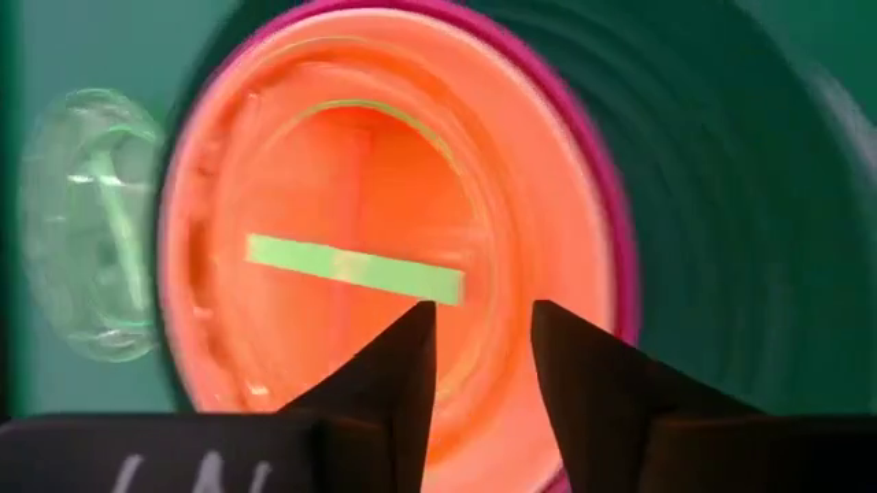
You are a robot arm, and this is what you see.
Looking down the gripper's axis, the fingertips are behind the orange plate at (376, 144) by 2.1 inches.
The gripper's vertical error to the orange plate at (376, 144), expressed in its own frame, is 1.5 inches up.
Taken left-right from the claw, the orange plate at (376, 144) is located 1.3 inches to the left.
